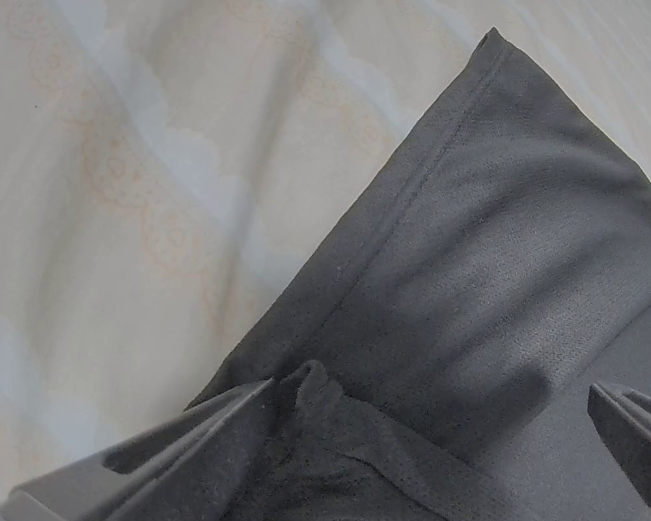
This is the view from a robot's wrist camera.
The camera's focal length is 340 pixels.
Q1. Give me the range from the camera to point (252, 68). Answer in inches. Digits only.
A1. 4.5

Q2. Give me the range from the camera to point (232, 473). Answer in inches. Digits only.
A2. 3.1

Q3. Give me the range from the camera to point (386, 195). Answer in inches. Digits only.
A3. 4.7

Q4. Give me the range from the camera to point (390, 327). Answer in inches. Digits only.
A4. 4.2

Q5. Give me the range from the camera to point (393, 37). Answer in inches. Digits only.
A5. 5.4

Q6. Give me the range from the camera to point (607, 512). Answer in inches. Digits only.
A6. 4.3

